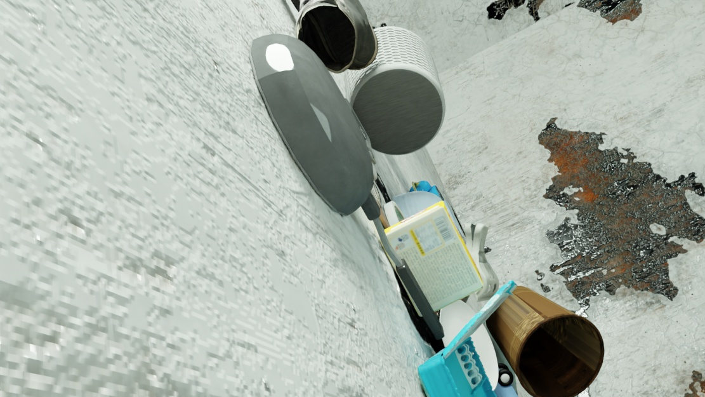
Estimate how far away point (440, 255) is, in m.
0.648
